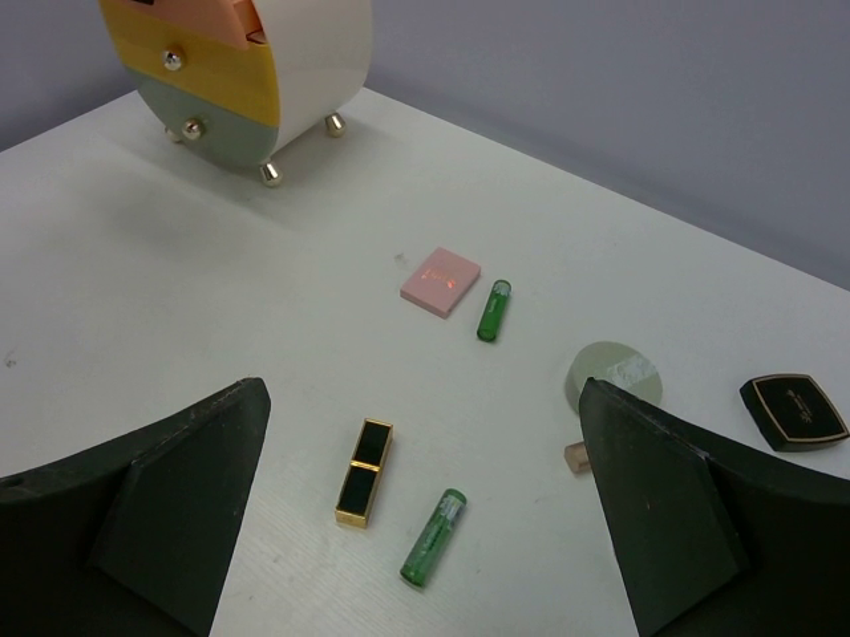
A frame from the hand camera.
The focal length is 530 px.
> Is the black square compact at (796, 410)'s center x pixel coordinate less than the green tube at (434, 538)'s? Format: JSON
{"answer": "no"}
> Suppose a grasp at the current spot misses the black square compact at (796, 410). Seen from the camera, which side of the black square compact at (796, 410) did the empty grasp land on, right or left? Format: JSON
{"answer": "left"}
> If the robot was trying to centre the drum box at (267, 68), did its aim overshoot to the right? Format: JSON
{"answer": "yes"}
